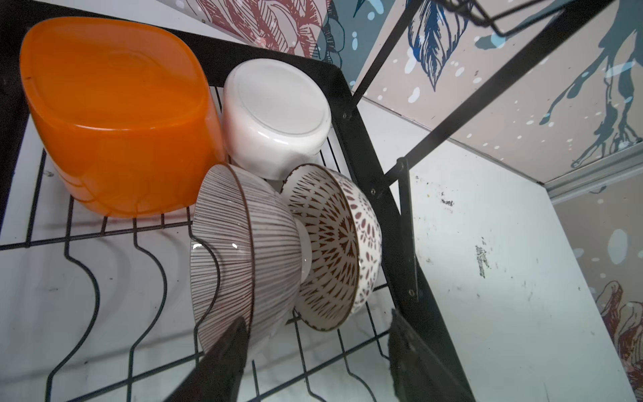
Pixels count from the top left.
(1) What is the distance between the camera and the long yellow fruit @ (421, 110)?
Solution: I can't answer that: there isn't a long yellow fruit in the photo.
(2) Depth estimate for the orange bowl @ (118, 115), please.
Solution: Depth: 0.120 metres.
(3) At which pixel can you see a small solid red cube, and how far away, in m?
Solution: I can't tell, because I don't see any small solid red cube.
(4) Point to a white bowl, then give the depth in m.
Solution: (278, 115), 0.196 metres
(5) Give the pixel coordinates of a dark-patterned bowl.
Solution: (334, 244)
